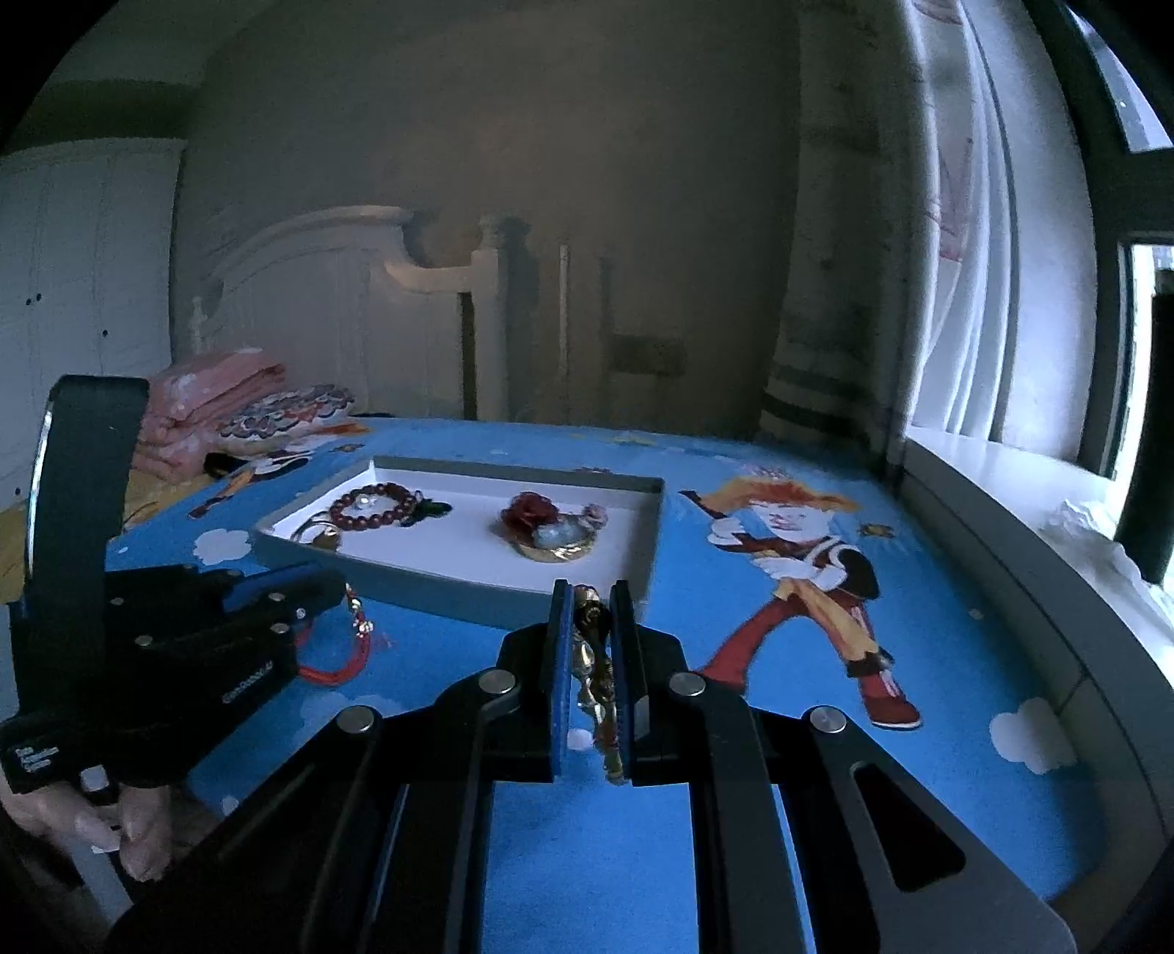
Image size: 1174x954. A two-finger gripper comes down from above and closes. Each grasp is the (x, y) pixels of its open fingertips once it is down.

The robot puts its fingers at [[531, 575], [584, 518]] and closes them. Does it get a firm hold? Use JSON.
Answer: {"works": true}

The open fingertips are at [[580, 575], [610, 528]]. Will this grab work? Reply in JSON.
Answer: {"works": false, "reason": "slips"}

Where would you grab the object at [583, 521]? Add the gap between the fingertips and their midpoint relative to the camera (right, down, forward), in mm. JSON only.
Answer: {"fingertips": [[493, 531], [609, 526]], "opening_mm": 90, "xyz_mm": [-30, 34, 347]}

